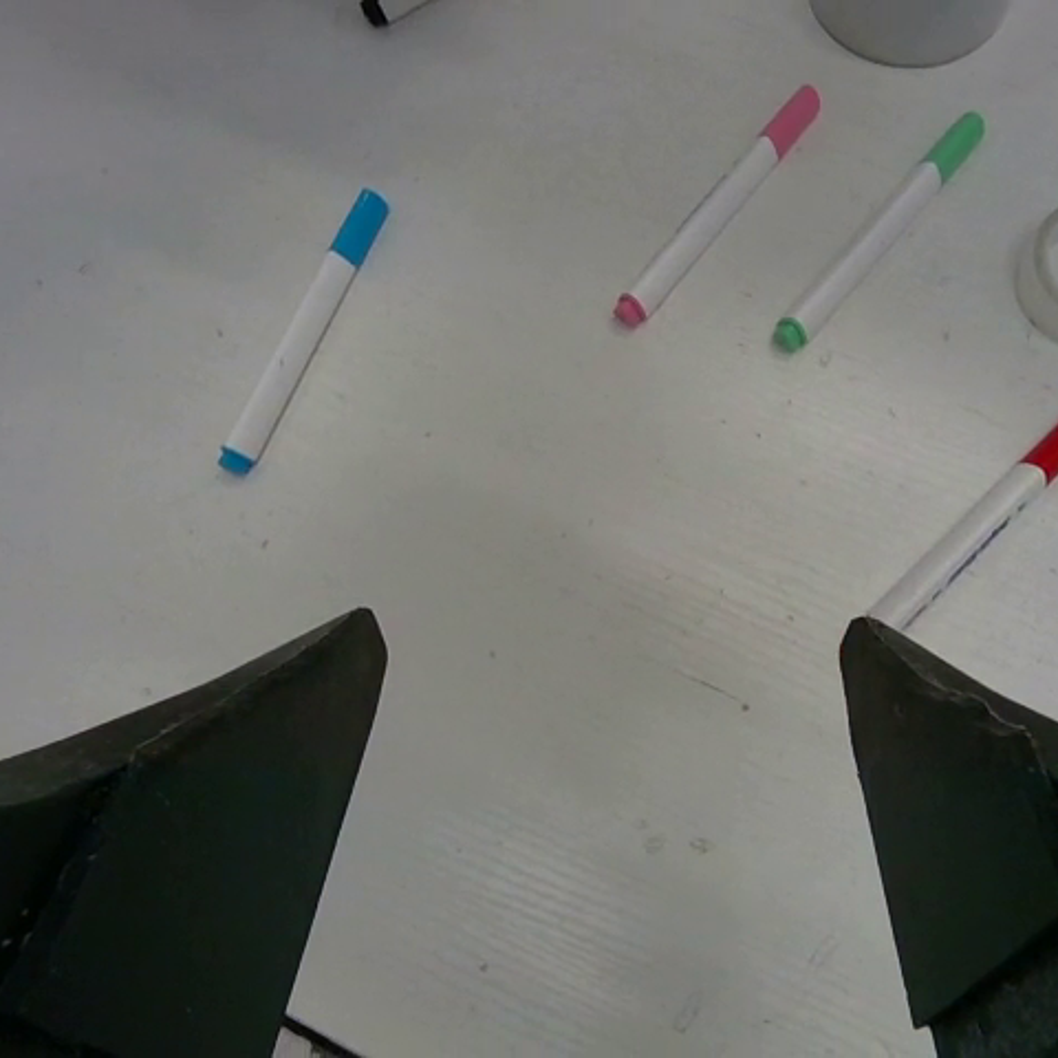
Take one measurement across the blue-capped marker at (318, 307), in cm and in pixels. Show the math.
Actual size ≈ 12.2 cm
Edge pixels: (231, 470), (379, 196)
Size in pixels = √((379 − 231)² + (470 − 196)²) = 311 px
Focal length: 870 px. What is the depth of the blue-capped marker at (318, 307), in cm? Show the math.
Depth = focal length × actual size / size in pixels = 870 × 12.2 / 311 = 34.1 cm
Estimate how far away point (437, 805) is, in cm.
29.4
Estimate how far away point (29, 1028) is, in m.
0.07
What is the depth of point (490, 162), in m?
0.35
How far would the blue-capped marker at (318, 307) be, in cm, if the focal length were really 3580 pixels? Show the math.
Depth = focal length × actual size / size in pixels = 3580 × 12.2 / 311 = 140.4 cm
